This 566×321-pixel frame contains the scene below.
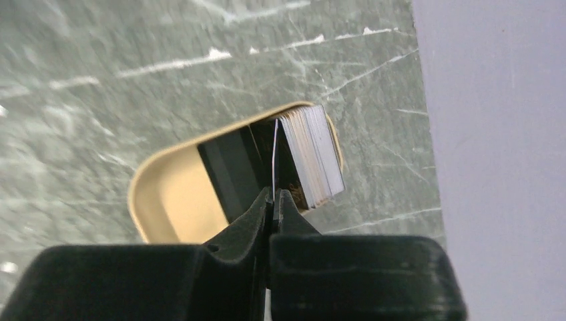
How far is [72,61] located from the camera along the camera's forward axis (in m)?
0.216

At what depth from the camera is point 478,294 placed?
446mm

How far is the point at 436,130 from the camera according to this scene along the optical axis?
0.424 m

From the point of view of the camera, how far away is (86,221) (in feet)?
0.746

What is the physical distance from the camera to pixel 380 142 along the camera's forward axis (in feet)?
1.241

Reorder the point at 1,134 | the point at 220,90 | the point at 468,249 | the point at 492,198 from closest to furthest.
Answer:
the point at 1,134
the point at 220,90
the point at 492,198
the point at 468,249

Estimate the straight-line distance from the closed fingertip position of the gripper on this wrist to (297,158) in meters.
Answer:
0.086

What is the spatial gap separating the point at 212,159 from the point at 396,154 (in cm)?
25.1

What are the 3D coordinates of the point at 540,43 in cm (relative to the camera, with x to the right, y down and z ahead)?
(25.9, -11.8, 29.4)

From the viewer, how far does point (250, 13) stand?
28.2 centimetres

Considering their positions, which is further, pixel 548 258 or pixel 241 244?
pixel 548 258

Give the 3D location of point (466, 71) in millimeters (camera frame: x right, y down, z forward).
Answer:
(226, -111, 365)

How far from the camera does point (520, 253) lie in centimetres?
37.5

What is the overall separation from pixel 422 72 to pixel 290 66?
0.715ft

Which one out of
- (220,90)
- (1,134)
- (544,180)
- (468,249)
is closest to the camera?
(1,134)

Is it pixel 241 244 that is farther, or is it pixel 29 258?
pixel 29 258

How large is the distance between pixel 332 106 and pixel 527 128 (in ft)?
0.730

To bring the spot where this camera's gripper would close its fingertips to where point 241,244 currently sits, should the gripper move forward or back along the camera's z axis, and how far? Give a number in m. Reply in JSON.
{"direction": "back", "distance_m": 0.073}

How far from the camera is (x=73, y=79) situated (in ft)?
0.714

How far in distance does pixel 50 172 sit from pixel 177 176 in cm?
9.1

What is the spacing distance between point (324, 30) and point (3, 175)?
313 mm

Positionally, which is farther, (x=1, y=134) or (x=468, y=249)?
(x=468, y=249)

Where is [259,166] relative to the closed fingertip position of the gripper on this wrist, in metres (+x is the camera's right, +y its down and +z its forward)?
(-0.023, -0.011, 0.135)

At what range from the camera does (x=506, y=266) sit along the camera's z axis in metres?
0.395

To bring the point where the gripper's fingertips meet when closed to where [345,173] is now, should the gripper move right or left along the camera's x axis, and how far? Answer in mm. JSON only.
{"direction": "right", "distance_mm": 75}

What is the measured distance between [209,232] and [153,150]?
0.090m

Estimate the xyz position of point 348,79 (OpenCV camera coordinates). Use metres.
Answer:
(0.071, -0.094, 0.345)
